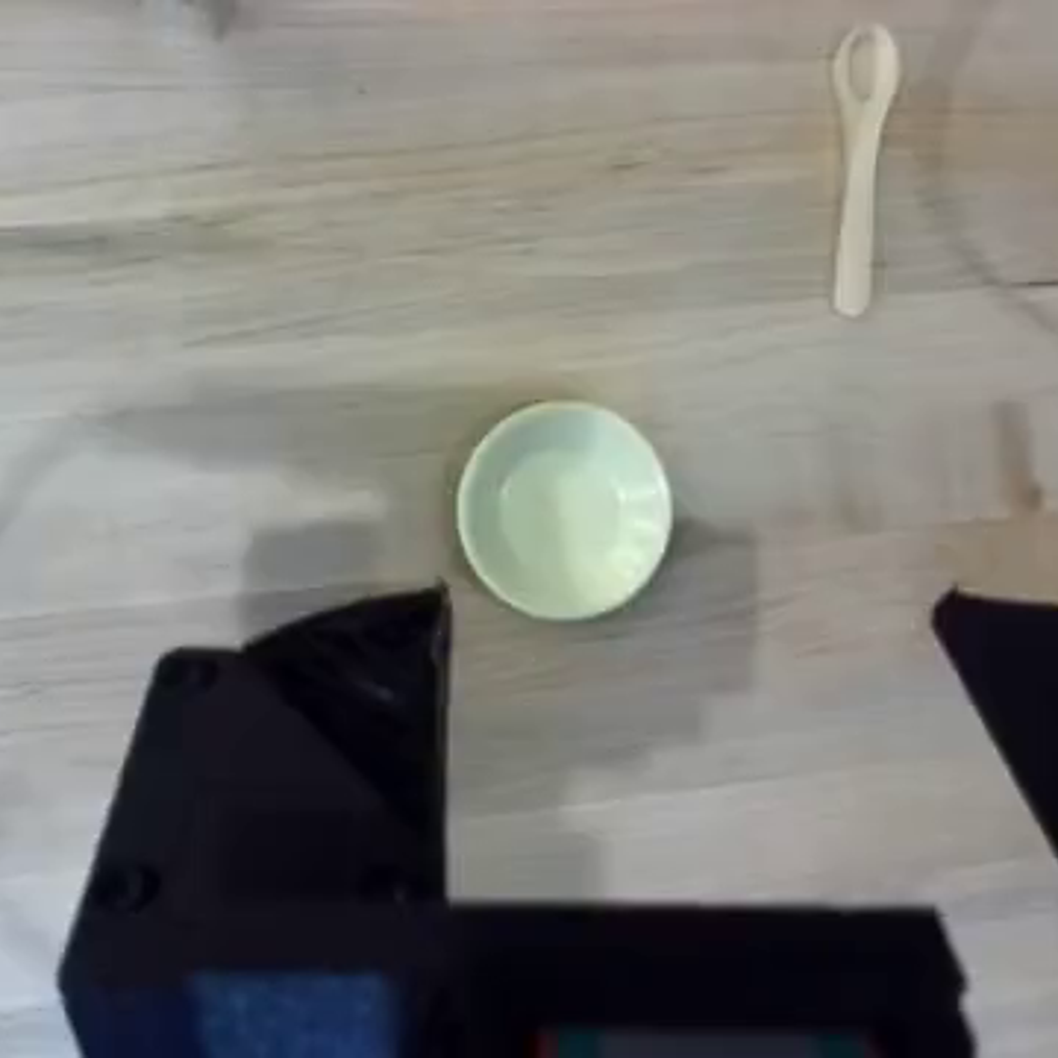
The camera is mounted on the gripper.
### To pick up the yellow-green dish @ (565, 509), how wide is it across?
around 82 millimetres

### How far is the yellow-green dish @ (565, 509) from where the picture was taken?
around 398 millimetres

